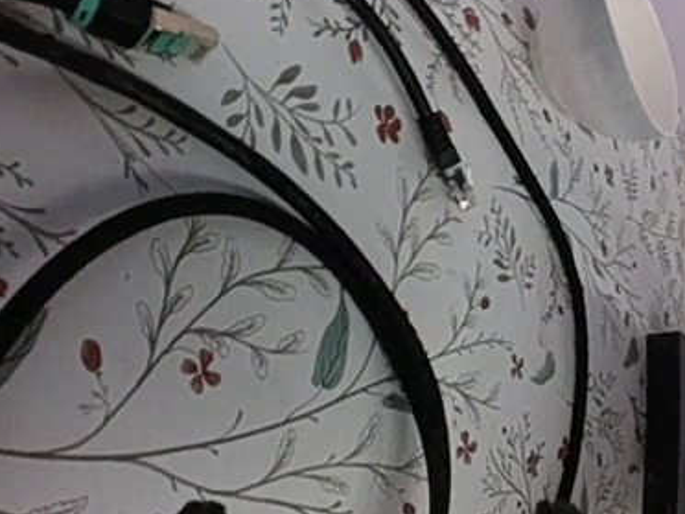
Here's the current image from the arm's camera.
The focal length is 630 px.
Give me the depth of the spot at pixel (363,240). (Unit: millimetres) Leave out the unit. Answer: 223
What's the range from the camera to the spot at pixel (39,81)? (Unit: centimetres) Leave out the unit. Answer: 14.6
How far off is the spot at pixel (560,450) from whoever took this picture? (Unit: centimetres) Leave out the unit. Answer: 30.7
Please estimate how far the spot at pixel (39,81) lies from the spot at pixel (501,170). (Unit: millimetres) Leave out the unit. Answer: 222
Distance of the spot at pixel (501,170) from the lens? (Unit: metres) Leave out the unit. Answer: 0.301
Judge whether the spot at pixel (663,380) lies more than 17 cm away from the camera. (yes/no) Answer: Yes
